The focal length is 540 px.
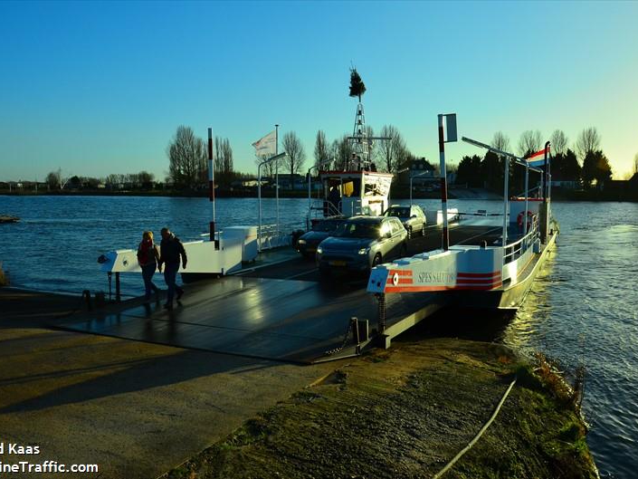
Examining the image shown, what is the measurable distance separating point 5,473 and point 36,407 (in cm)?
156

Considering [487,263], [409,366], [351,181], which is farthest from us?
[351,181]

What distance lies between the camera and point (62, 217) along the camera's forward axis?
7072 centimetres

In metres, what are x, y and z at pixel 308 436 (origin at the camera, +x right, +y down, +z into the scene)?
(-0.12, 2.11, 5.78)

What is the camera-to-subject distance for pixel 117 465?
5.14m

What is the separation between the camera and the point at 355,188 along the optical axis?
2941cm

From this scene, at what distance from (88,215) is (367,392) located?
77316 mm

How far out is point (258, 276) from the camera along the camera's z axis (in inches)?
644

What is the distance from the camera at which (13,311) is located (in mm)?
12019

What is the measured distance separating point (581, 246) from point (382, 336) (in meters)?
31.6

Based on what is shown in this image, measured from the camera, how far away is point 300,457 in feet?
17.6

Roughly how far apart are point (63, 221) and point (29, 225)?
5.78 meters

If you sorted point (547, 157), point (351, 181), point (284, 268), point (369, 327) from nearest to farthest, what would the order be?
point (369, 327)
point (284, 268)
point (547, 157)
point (351, 181)

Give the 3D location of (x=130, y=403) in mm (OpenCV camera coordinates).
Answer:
(-2303, 2005, 6651)

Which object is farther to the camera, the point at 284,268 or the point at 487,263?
the point at 284,268

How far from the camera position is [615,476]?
23.5 feet

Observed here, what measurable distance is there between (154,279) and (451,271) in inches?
543

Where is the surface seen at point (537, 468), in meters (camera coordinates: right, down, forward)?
(2.52, 2.64, 6.19)

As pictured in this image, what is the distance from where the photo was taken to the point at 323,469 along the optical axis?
517 centimetres

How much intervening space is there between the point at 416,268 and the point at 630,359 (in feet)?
18.8

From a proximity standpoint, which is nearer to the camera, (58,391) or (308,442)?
(308,442)

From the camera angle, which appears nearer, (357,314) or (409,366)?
(409,366)

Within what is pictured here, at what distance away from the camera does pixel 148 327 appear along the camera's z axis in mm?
10395
